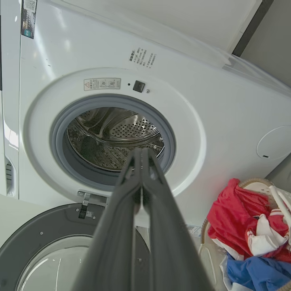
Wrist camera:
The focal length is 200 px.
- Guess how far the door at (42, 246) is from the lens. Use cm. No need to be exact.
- Around 54 centimeters.
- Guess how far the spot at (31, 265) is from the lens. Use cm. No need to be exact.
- Around 52 centimeters.
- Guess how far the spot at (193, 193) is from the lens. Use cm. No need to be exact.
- Around 64 centimeters.
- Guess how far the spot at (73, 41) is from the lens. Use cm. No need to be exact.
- Around 36 centimeters.
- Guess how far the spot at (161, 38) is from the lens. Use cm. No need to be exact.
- Around 41 centimeters.
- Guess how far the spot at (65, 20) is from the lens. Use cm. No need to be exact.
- Around 34 centimeters.
